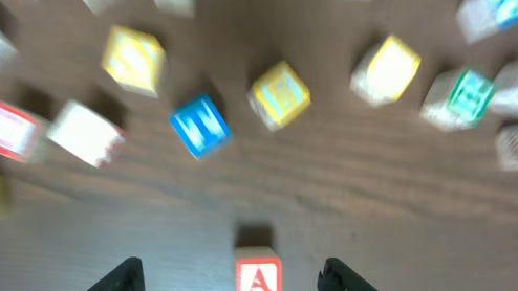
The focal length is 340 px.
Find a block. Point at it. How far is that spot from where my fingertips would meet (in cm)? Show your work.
Where the fingertips would meet: pixel (225, 277), depth ~ 9.5 cm
Block: pixel (197, 120), depth ~ 22.7 cm
Ahead = object depth - fingertip depth = 22.7 - 9.5 = 13.2 cm
Right of the fingertips ~ -2.0 cm
Down from the fingertips ~ -5.8 cm
Straight-line distance = sqrt(ahead**2 + right**2 + down**2) = sqrt(13.2**2 + (-2.0)**2 + (-5.8)**2) = 14.6 cm
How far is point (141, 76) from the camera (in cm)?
22.5
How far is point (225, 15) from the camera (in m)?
0.26
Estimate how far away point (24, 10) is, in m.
0.25
